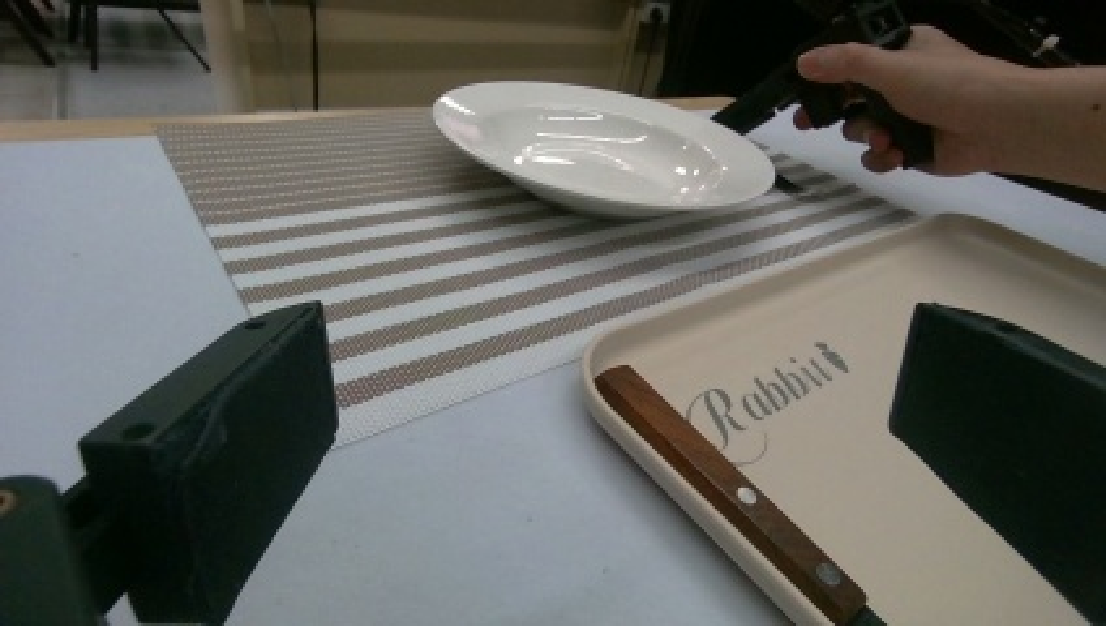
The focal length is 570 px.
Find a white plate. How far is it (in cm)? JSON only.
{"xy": [609, 152], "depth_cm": 40.4}
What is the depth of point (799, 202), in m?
0.410
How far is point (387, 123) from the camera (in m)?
0.411
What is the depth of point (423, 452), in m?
0.173
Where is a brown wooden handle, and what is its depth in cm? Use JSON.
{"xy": [723, 486], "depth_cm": 16.3}
